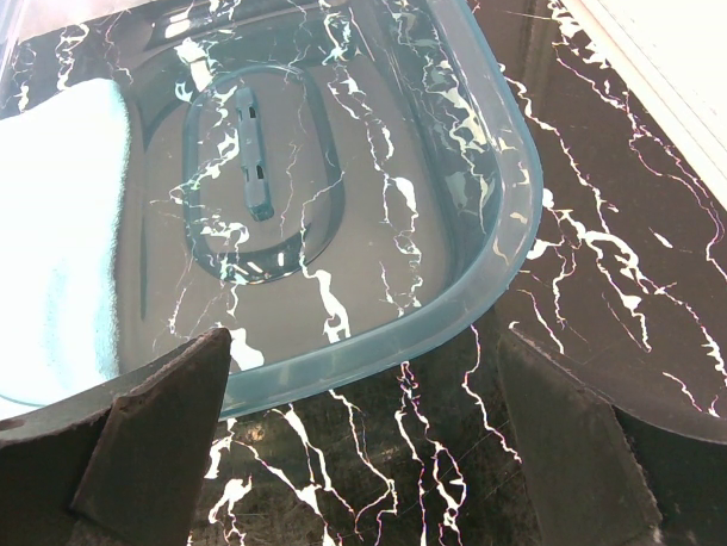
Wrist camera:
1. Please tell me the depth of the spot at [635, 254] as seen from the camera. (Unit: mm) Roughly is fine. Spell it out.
Two hundred twenty-seven millimetres
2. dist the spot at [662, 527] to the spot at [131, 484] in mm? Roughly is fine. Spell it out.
Ninety millimetres
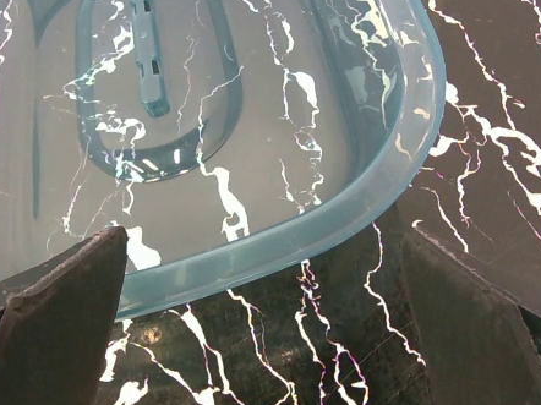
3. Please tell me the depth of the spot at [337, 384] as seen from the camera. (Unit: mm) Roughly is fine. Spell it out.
One hundred ninety-nine millimetres
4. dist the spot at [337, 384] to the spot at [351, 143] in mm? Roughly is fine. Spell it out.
One hundred fifteen millimetres
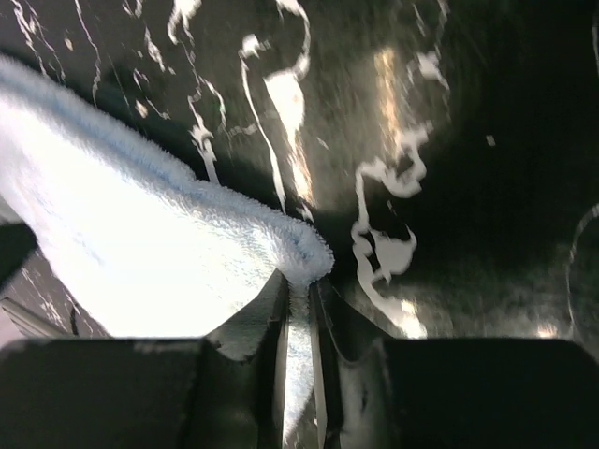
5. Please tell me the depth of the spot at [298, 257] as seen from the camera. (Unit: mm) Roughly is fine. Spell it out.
One hundred twenty-eight millimetres
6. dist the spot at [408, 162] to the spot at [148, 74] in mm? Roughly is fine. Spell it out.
One hundred eleven millimetres
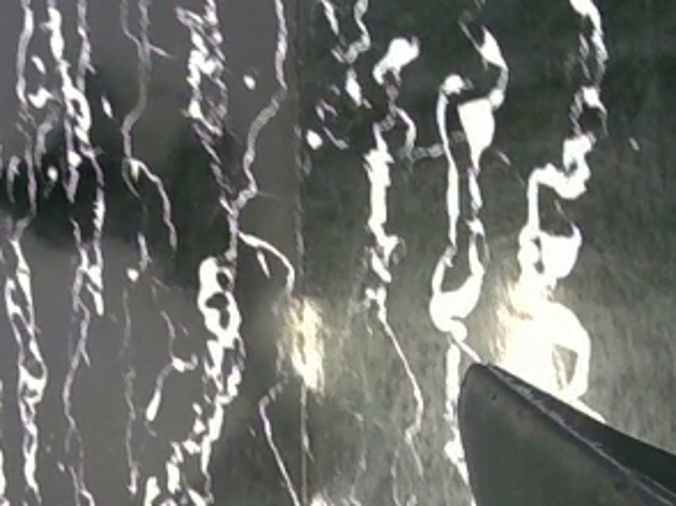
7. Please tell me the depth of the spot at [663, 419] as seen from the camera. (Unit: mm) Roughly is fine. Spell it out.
Three hundred thirty-eight millimetres
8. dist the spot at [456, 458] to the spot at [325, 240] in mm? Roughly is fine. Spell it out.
One hundred twelve millimetres
